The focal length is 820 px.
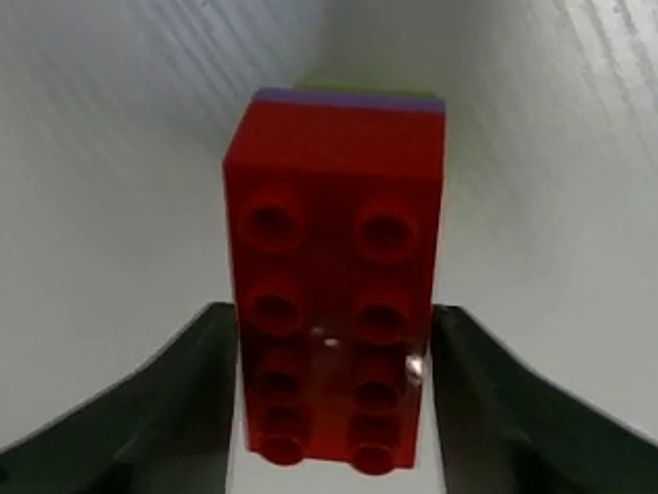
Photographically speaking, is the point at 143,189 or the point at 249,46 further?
the point at 143,189

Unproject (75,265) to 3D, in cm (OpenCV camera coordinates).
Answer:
(-6.4, 0.4, 20.6)

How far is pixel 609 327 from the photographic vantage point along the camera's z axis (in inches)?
7.77

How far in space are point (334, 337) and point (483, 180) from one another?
0.062m

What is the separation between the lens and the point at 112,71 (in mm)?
172

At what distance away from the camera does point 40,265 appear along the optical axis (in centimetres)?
20.8

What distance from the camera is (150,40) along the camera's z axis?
0.166m

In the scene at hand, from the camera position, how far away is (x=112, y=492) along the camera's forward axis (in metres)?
0.069

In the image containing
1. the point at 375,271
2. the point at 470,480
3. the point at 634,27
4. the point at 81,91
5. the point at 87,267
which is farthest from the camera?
the point at 87,267

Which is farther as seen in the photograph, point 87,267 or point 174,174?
point 87,267

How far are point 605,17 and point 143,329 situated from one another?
13.8 centimetres

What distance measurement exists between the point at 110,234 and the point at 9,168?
0.028 metres

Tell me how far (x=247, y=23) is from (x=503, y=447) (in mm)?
108

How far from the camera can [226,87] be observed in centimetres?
17.1

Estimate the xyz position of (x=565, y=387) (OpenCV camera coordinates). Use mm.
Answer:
(61, 36, 211)

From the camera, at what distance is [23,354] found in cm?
22.9

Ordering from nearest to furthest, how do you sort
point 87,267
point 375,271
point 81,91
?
point 375,271 → point 81,91 → point 87,267

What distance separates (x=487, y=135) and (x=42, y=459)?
0.386ft

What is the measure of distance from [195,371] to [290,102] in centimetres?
4.7

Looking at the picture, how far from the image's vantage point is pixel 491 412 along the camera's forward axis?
9.2 centimetres

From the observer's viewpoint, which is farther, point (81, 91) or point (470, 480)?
point (81, 91)

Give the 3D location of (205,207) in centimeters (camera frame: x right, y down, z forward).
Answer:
(-2.9, -0.9, 19.1)

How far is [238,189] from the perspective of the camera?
0.120m
